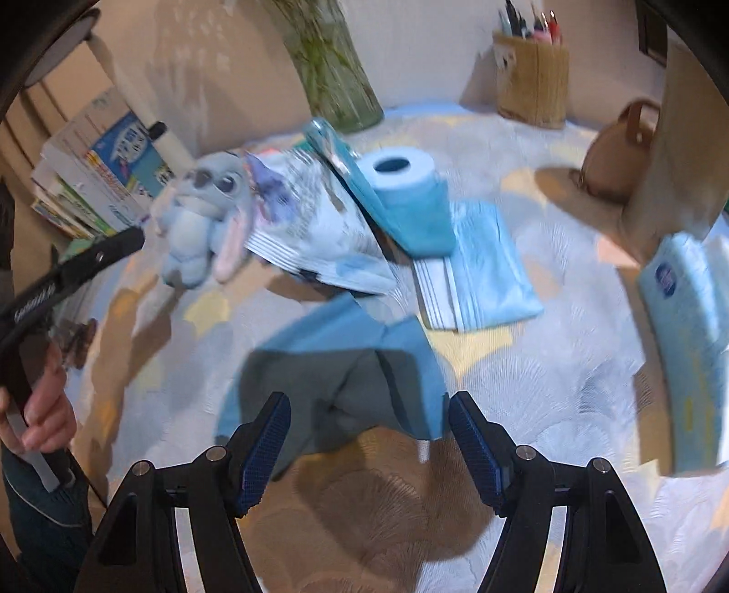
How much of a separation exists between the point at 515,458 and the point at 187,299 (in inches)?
10.69

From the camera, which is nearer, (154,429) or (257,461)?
(257,461)

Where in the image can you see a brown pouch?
(614, 155)

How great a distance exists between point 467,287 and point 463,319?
18mm

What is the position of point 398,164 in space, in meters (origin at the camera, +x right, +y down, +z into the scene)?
(0.026, -0.130, 0.204)

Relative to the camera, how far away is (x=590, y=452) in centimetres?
9.7

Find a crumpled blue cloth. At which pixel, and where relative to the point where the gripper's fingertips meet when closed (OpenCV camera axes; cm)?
[337, 365], offset (-1.7, -1.4, 1.9)

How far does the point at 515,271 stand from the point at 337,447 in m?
0.14

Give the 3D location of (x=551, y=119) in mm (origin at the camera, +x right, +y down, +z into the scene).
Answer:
(213, -236, 207)

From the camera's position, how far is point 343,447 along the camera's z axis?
0.449 feet

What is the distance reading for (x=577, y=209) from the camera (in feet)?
0.53

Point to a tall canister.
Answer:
[674,151]

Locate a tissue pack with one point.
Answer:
(683, 310)

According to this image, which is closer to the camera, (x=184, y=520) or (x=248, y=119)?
(x=184, y=520)

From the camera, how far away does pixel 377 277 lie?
16.0 cm

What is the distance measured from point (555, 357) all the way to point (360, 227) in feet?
0.42

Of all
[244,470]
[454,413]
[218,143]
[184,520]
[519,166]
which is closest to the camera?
[244,470]

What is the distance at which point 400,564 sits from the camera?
0.329ft

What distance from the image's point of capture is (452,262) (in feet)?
0.51

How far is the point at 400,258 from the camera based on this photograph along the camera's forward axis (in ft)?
0.59

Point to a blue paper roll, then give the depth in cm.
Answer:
(409, 201), 19.2 cm

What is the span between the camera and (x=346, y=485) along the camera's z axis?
12.7cm
